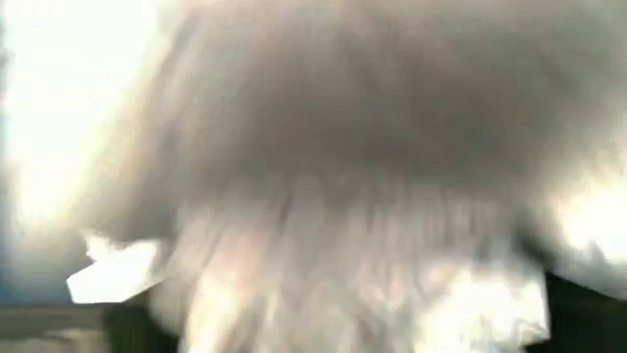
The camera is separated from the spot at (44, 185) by 12.7 centimeters.
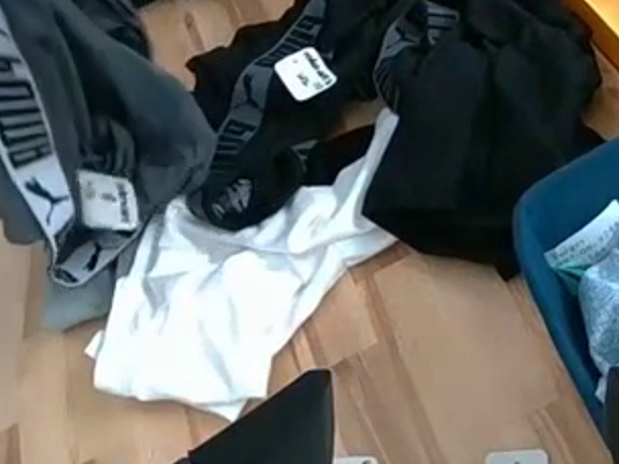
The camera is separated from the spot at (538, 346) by 37.9 centimeters.
